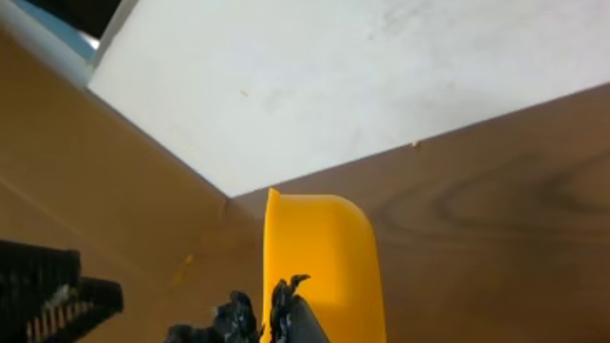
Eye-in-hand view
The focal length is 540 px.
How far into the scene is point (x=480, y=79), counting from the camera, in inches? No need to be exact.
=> 21 in
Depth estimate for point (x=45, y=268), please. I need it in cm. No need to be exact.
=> 21 cm
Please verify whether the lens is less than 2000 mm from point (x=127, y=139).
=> yes
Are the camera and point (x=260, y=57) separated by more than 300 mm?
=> yes
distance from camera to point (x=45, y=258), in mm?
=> 214 mm
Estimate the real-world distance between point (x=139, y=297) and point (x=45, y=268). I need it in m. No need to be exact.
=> 0.79 m
